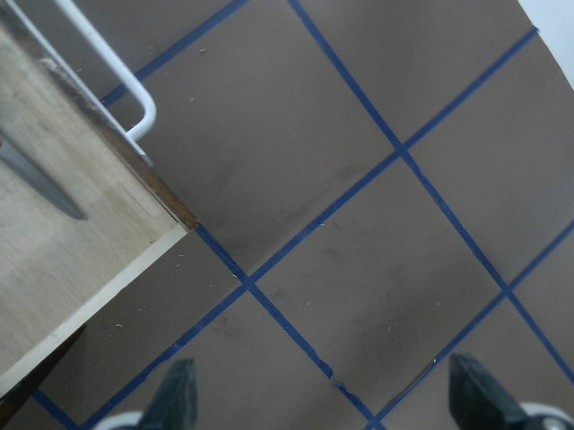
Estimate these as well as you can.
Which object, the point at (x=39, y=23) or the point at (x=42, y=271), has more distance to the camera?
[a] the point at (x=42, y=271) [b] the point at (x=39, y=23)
b
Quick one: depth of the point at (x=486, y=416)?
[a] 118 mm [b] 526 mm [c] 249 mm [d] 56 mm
a
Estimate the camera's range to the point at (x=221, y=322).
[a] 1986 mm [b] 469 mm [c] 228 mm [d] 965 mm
b
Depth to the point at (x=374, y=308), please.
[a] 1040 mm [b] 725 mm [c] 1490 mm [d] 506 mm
d
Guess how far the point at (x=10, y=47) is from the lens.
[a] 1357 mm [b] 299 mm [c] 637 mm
b
